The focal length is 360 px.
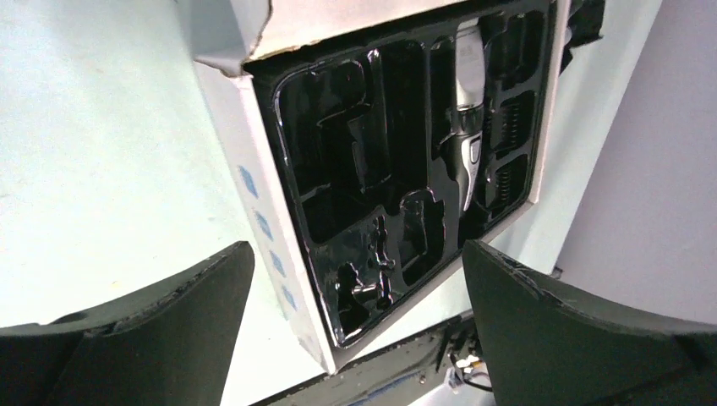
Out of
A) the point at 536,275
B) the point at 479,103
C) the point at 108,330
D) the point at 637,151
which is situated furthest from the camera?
the point at 637,151

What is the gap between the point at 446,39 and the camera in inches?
8.42

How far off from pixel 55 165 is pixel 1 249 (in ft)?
0.143

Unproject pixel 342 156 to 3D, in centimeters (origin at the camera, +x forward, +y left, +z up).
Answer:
(23.0, 1.2, 2.9)

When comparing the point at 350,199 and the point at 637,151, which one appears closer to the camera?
the point at 350,199

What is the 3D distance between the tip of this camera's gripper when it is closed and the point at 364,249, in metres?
0.091

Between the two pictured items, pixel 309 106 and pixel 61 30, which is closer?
pixel 61 30

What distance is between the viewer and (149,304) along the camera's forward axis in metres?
0.083

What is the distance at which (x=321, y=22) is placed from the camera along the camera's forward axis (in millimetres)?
155

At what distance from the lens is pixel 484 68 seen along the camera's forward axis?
0.867 feet

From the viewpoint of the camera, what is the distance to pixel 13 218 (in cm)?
15.7

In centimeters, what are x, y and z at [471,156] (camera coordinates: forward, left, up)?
(28.2, -8.6, 3.7)

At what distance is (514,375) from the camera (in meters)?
0.101

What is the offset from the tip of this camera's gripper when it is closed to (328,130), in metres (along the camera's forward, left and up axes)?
(0.079, 0.019, 0.065)

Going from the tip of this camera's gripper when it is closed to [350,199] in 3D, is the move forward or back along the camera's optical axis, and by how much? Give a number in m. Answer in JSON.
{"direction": "forward", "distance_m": 0.089}

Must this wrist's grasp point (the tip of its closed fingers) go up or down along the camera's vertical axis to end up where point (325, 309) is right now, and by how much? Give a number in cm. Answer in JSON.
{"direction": "down", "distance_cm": 4.7}

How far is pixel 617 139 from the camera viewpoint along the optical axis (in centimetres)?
67.0

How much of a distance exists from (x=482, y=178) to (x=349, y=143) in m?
0.144

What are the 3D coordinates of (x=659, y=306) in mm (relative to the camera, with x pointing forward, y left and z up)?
(642, -531, -184)

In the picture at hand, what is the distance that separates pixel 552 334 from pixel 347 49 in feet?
0.492

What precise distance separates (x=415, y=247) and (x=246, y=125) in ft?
0.551

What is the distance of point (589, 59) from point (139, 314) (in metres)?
0.575

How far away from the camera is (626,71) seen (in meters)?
0.586

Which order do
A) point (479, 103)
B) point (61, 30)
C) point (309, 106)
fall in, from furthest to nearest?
point (479, 103) → point (309, 106) → point (61, 30)

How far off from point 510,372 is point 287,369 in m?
0.252

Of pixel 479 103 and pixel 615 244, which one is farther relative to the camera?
pixel 615 244

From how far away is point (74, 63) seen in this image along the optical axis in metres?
0.152
